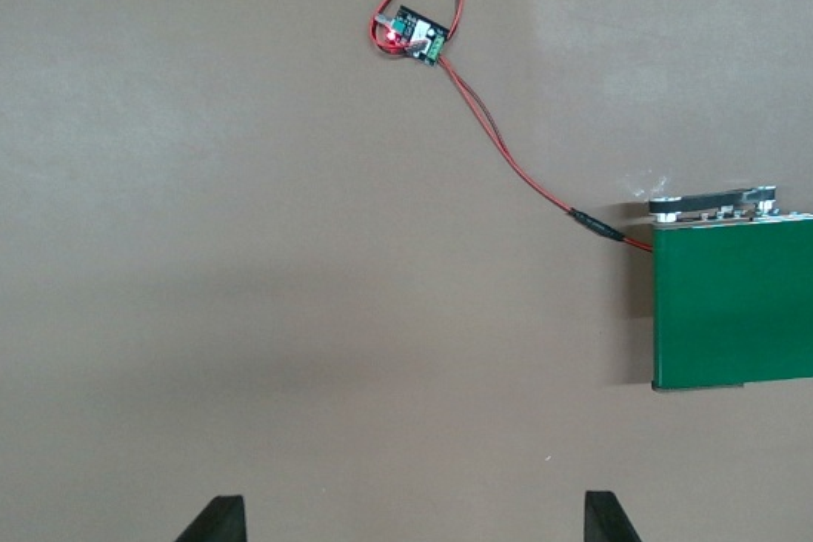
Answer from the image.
Q1. Ignore everything else; how wide is the small circuit board seen at 425,37?
A) 6.8 cm
B) 13.5 cm
C) 3.5 cm
A1. C

Q2. length the small circuit board seen at 425,37 please
A) 2.5 cm
B) 5.1 cm
C) 10.7 cm
A2. B

